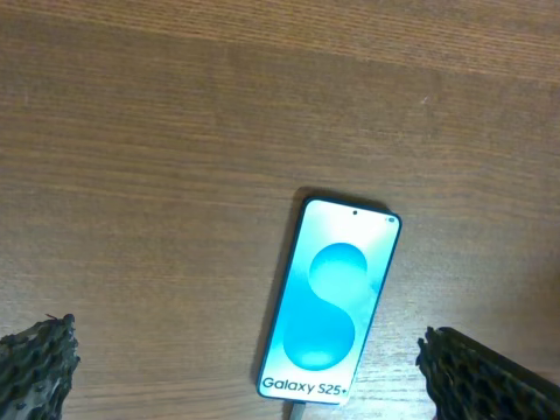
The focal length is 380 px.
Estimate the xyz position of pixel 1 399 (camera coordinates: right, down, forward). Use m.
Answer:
(-0.050, 0.034, 0.064)

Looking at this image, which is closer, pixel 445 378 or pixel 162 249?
pixel 445 378

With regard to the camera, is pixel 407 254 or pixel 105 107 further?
pixel 407 254

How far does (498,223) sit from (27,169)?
13.51 inches

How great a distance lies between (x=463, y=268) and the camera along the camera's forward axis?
312 mm

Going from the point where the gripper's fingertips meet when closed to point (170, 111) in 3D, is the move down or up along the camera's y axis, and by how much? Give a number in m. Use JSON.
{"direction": "up", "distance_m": 0.097}

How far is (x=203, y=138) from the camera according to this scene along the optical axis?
24.5 cm

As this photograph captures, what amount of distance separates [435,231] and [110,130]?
245 mm

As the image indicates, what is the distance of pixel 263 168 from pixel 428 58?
0.457ft

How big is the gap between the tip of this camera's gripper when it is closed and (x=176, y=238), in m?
0.172

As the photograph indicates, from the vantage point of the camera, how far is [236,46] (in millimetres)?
238

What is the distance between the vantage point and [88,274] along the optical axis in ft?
0.803

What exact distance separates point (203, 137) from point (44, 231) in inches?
4.68

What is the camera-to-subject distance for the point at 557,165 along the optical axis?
31.2 cm

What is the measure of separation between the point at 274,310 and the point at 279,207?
0.254 feet

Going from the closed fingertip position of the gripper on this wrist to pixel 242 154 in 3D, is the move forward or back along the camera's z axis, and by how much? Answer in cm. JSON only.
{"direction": "forward", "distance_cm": 15.8}

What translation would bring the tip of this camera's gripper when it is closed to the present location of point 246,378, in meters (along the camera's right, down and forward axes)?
(-0.019, 0.095, 0.192)

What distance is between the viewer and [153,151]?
239 millimetres

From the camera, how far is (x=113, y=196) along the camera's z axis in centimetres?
23.9

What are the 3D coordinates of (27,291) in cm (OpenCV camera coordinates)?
(-16.7, 5.3, 23.8)

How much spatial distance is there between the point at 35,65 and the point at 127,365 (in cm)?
20.6

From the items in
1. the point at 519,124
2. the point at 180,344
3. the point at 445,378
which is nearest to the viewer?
the point at 445,378

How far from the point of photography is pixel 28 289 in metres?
0.238

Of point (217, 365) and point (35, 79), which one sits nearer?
point (35, 79)

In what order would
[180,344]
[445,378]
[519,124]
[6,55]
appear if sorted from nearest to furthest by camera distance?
[445,378] < [6,55] < [180,344] < [519,124]

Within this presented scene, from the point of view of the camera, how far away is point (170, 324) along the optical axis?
0.265m

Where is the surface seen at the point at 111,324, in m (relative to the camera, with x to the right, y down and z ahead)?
(-0.117, 0.080, 0.255)
